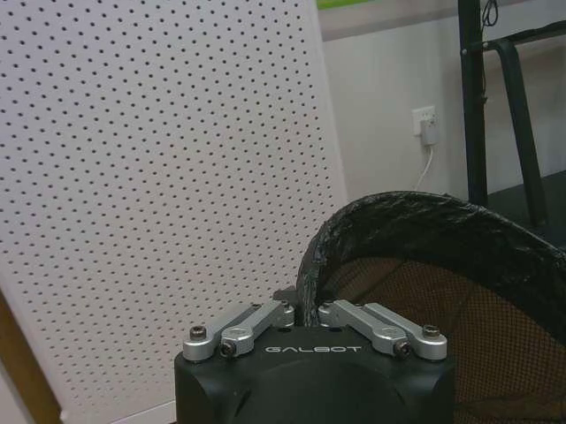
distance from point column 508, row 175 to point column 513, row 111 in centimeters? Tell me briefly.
The distance is about 47.0 centimeters.
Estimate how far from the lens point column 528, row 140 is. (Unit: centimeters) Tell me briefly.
Somewhere near 92.0 centimeters.
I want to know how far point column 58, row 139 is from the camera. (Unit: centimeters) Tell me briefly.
Approximately 45.9 centimeters.
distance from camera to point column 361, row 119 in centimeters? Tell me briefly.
Its depth is about 111.8 centimeters.
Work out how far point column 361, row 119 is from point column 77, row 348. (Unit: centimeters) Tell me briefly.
It comes to 96.6 centimeters.
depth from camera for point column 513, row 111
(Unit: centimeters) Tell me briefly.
About 91.6 centimeters from the camera.
